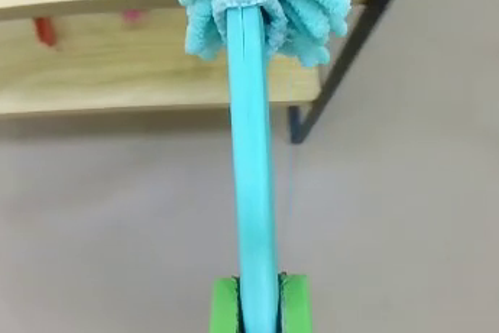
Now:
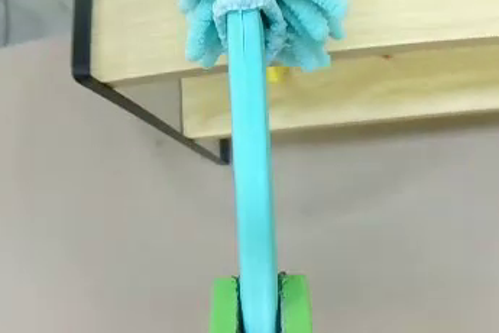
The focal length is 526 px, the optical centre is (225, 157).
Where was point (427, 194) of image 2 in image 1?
[138, 201]
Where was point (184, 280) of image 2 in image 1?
out of view
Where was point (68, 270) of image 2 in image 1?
out of view
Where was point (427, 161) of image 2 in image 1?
[142, 165]
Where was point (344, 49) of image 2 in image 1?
out of view
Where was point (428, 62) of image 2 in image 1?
[93, 52]
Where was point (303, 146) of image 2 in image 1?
[17, 142]
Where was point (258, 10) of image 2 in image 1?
moved
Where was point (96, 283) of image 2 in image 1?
out of view
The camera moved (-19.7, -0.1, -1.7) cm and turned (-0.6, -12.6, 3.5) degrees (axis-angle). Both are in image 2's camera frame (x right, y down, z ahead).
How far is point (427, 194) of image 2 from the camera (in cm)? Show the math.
Same point in image 1: (138, 201)
Lens distortion: too large to triangulate
Depth ~ 56.8 cm
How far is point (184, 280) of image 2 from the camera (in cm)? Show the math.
Same point in image 1: out of view, so can't triangulate
Depth ~ 61.8 cm
